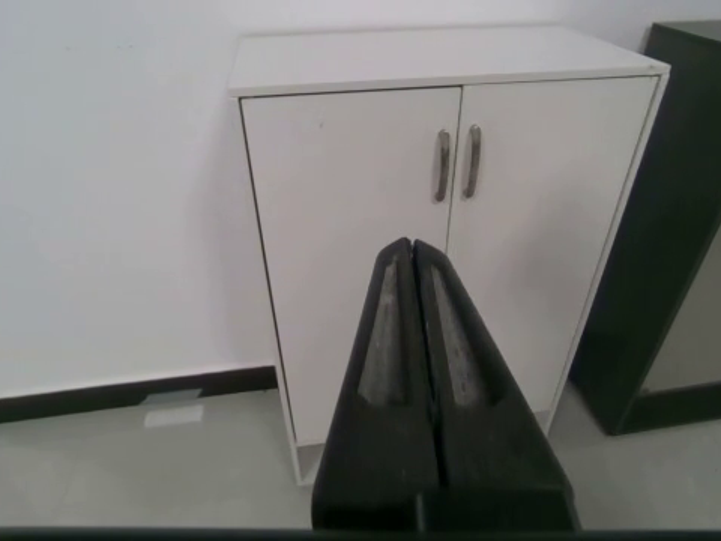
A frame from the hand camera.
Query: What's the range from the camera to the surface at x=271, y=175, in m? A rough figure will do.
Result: 0.56 m
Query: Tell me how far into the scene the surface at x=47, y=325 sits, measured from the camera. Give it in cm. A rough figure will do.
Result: 94 cm
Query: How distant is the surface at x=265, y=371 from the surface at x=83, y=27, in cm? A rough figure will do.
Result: 71 cm
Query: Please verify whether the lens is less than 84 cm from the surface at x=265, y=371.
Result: no
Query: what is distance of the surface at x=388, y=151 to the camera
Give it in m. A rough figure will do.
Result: 0.57 m
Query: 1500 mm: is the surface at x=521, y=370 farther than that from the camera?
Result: no
